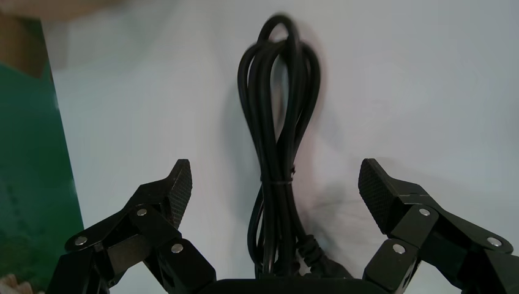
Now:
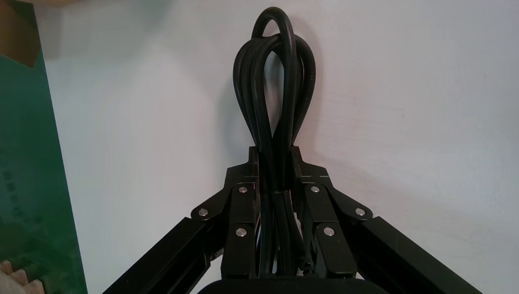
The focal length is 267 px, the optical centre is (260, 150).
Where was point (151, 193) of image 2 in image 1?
hidden
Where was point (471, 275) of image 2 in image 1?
hidden
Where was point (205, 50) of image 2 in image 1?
[209, 57]
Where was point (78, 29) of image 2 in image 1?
[85, 40]
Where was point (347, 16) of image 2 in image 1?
[341, 23]
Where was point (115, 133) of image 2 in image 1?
[123, 138]
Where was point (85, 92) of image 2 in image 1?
[92, 100]
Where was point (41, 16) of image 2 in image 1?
[48, 29]
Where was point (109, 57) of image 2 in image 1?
[115, 66]
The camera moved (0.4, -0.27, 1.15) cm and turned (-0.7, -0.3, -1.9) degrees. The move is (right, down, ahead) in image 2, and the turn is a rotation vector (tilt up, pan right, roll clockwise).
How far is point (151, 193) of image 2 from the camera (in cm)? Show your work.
Match in image 1: hidden, so can't triangulate
Estimated depth ~ 25.6 cm
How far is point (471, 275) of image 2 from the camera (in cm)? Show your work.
Match in image 1: hidden, so can't triangulate
Estimated depth ~ 14.8 cm
